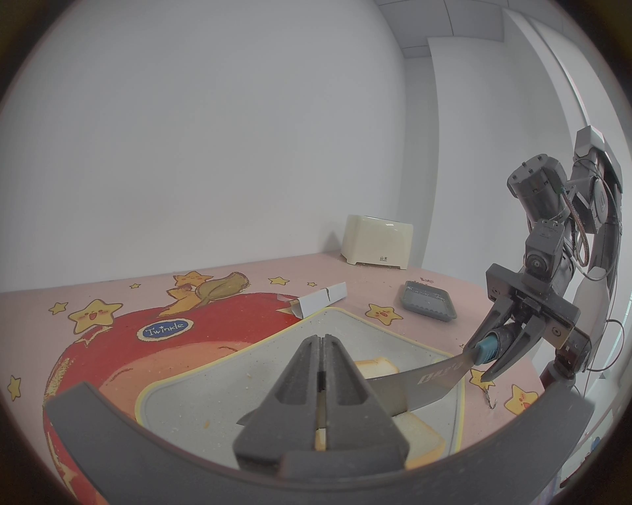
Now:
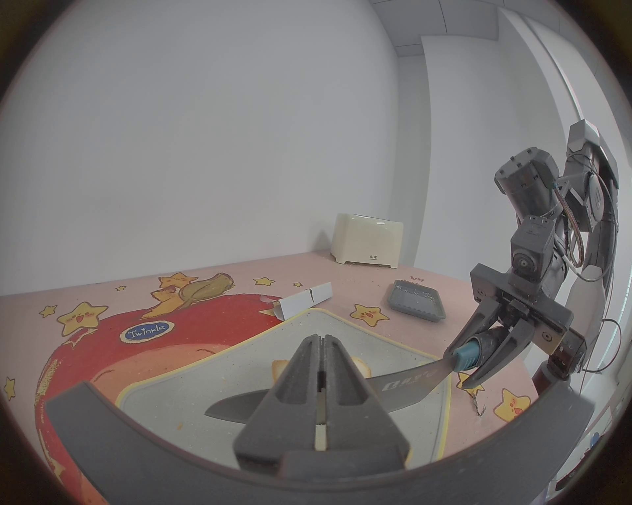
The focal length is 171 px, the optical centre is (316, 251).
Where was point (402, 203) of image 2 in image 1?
[410, 205]
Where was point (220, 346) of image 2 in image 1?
[242, 343]
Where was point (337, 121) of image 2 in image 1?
[347, 123]
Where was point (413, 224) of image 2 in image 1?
[421, 225]
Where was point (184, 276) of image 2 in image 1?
[198, 274]
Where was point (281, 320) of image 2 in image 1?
[300, 318]
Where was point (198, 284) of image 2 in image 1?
[213, 282]
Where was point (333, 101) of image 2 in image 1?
[343, 103]
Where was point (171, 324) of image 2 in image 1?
[190, 322]
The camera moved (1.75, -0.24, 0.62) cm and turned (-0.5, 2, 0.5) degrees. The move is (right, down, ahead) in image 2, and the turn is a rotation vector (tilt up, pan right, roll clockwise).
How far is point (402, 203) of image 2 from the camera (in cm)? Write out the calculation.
Match in image 1: (410, 205)
Lens distortion: too large to triangulate
Depth ≈ 114.4 cm
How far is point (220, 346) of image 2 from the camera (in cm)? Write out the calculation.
Match in image 1: (242, 343)
Lens distortion: too large to triangulate
Depth ≈ 15.1 cm
